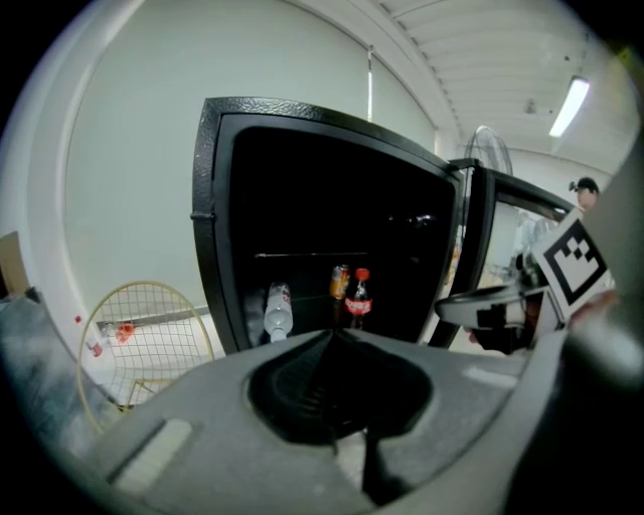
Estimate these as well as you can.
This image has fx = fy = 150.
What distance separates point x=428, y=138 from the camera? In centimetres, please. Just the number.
145.0
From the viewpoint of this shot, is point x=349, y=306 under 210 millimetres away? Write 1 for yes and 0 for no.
0
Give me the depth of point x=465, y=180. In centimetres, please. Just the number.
21.3
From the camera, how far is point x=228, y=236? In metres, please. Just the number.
0.122
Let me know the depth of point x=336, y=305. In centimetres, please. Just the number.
49.2
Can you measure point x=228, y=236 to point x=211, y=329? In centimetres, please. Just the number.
77.5
